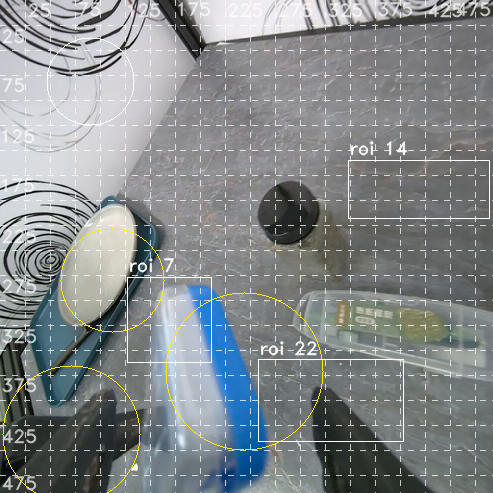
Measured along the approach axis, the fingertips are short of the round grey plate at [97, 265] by 353 mm.
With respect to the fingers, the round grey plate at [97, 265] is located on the left.
